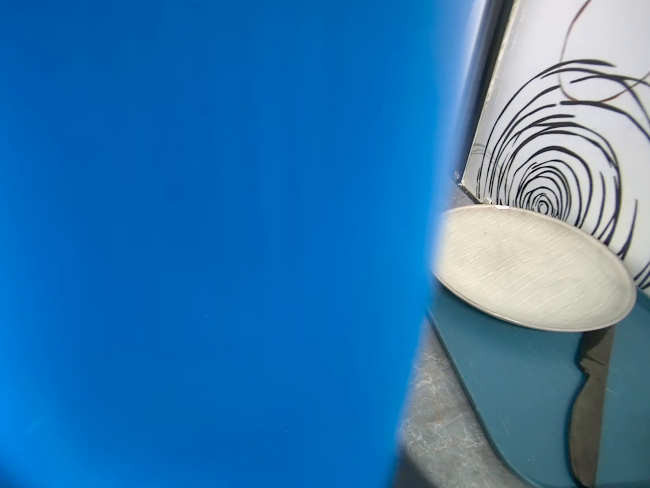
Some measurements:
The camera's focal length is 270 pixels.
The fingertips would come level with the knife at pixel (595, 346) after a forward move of 0.133 metres.
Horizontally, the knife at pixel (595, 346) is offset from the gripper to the right.
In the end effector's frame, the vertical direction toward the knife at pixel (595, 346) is down.
